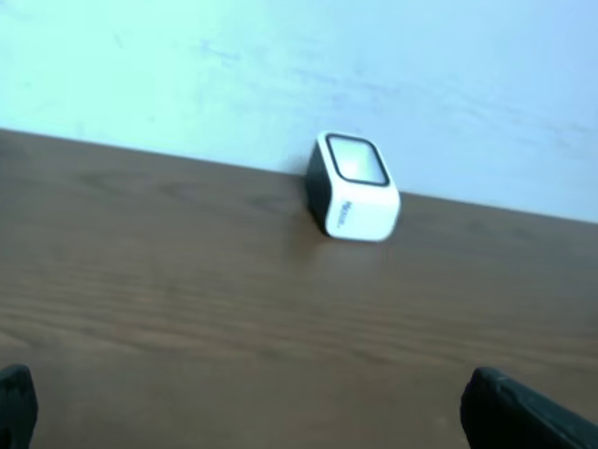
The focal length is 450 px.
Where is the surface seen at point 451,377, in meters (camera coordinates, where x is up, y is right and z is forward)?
(-0.127, 0.125, 0.386)

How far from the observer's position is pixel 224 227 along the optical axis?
18.88 inches

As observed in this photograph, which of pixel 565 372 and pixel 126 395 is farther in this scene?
pixel 565 372

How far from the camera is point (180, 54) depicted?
1.740 feet

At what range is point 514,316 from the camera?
505 mm

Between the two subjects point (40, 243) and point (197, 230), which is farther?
point (197, 230)

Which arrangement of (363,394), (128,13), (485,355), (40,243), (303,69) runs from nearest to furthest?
(363,394), (40,243), (485,355), (128,13), (303,69)

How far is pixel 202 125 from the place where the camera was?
584 millimetres

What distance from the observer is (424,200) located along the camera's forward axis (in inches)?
28.87

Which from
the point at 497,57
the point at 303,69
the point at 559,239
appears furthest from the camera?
the point at 559,239

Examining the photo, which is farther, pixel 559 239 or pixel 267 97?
pixel 559 239

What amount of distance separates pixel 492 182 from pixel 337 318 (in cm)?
46.0

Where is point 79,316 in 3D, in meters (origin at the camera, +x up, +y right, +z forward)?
(-0.068, -0.161, 0.312)

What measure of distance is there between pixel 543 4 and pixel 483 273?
1.155 ft

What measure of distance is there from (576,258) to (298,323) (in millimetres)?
516

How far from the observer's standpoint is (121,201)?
0.465 metres

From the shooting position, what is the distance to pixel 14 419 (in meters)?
0.084

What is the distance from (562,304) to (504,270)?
70mm

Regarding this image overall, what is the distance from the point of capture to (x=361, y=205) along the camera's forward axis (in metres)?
0.527

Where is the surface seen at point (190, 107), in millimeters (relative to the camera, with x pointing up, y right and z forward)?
(150, -140, 567)

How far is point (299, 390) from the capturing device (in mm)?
321

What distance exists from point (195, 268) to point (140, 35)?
0.962ft

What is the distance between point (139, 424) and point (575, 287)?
57.3 cm
